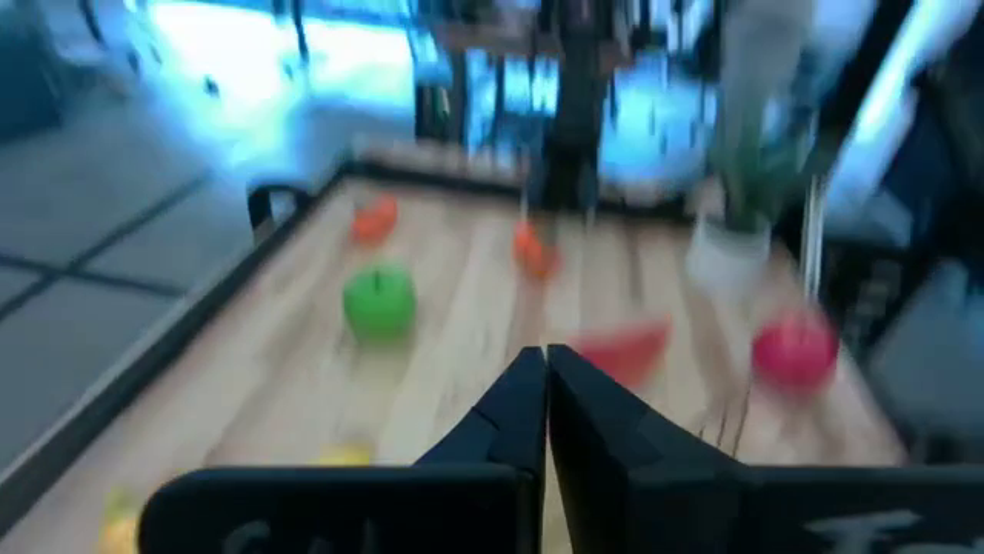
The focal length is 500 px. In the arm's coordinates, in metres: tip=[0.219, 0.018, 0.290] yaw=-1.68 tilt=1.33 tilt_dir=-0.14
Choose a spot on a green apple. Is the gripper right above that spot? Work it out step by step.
Green apple: pixel (380, 297)
Where the gripper would land: below the picture
Gap right in the picture ≈ -0.105 m
Gap up in the picture ≈ 0.332 m
Picture right, in the arm's axes = (cos(yaw), sin(yaw)) = (cos(-1.68), sin(-1.68)) = (-0.109, -0.994)
Picture up, in the arm's axes = (-sin(yaw), cos(yaw)) = (0.994, -0.109)
Move = gap right × picture right + gap up × picture up = -0.105 × (-0.109, -0.994) + 0.332 × (0.994, -0.109) = (0.341, 0.068) m
Target = tip + move = (0.219, 0.018) + (0.341, 0.068) = (0.560, 0.086) m
Distance to move = √(0.341² + 0.068²) = 0.348 m
Lined up (within 0.02 m)? 0.348 ≥ 0.02, so no
